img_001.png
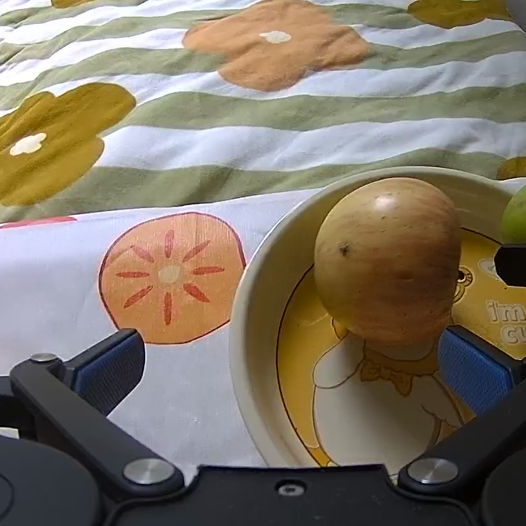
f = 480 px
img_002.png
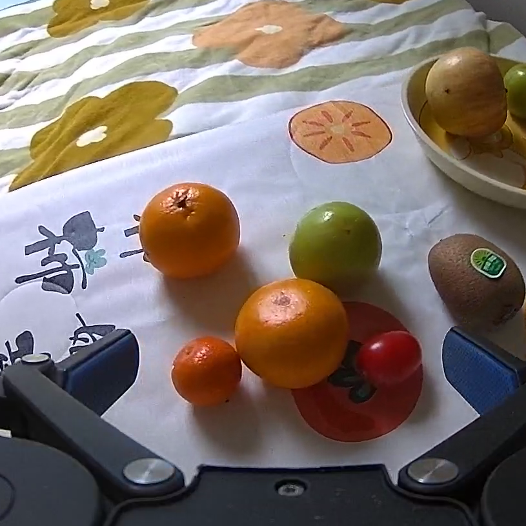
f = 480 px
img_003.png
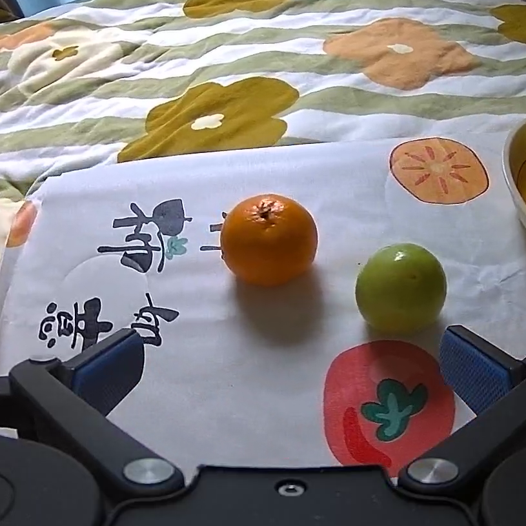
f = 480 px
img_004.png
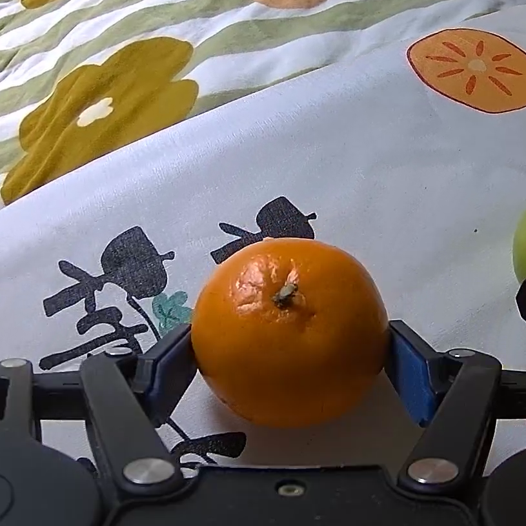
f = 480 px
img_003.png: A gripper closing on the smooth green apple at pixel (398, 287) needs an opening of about 0.053 metres.
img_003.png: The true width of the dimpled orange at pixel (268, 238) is 0.061 metres.
